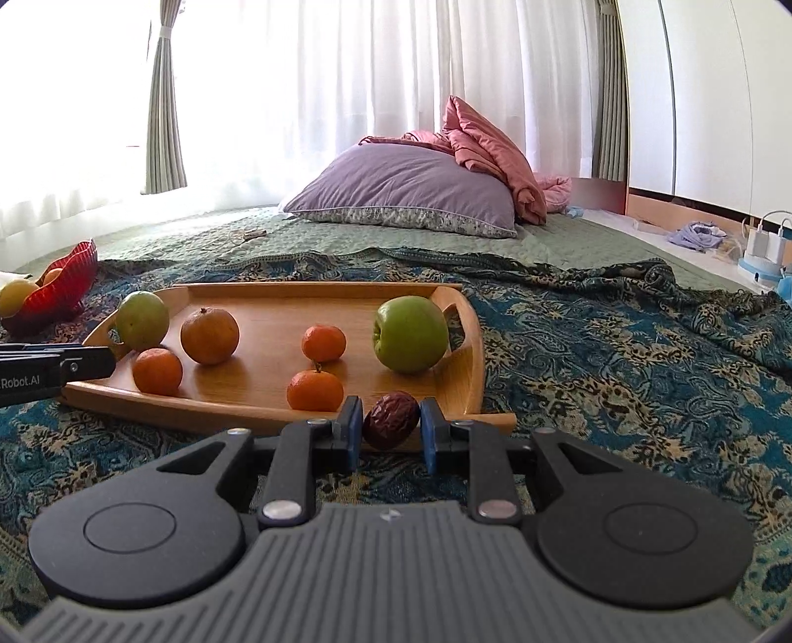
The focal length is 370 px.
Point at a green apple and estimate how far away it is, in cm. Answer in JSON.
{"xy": [411, 329], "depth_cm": 25.6}
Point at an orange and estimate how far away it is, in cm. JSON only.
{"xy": [158, 371], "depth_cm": 22.6}
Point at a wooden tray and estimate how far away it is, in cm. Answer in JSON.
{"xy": [243, 391], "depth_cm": 25.7}
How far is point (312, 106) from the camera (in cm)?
149.1
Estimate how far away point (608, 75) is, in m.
1.25
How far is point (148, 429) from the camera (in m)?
0.22
